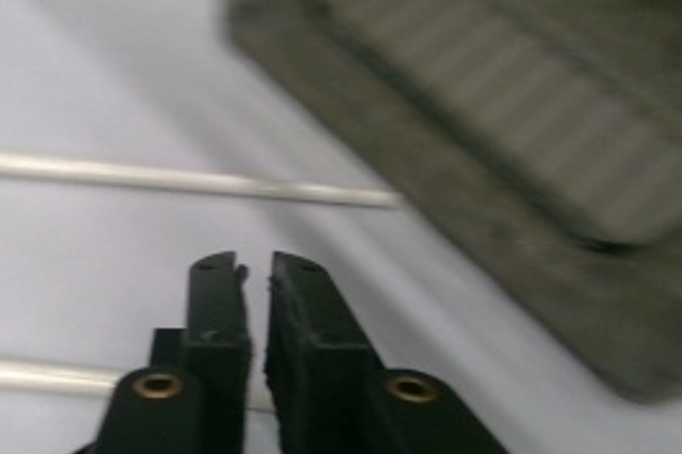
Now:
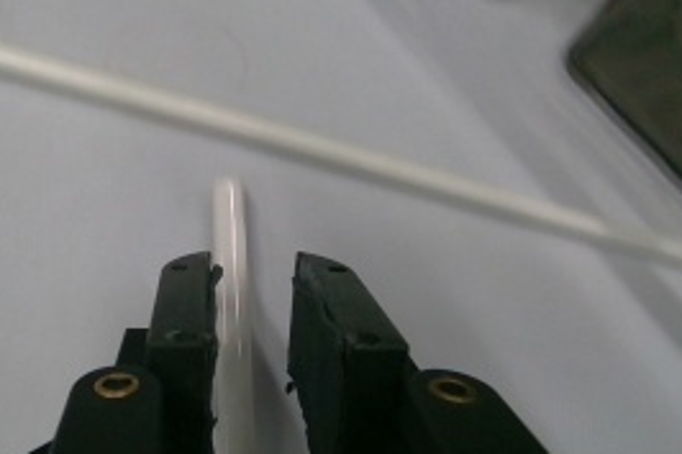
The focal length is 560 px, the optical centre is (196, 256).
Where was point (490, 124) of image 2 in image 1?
[152, 105]
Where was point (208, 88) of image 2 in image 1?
out of view
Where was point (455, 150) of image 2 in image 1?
[117, 136]
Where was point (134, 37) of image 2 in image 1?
out of view
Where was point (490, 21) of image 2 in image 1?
[153, 5]
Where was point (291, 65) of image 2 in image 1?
out of view
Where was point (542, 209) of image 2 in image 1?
[198, 177]
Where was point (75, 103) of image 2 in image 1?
out of view
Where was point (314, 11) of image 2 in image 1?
out of view
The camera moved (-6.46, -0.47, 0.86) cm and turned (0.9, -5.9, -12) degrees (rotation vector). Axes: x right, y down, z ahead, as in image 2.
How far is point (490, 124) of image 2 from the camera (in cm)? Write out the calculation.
In image 1: (152, 105)
Lens distortion: small
With the camera's turn undone = (152, 105) rotated by (-0.9, 5.9, 12) degrees = (241, 115)
Parallax in x = 241 - 490 = -249 px
Pixels from centre = 241 - 196 = 45 px
Depth = (focal length × move right - pixels from centre × move ahead) / parallax = (560 × (-6.46) - 45 × 0.86) / (-249) = (-3617.6 - 38.7) / (-249) = -3656.3 / (-249) = 14.7 cm
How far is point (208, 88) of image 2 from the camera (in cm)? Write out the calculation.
In image 1: out of view, so can't triangulate
Depth ≈ 15.0 cm
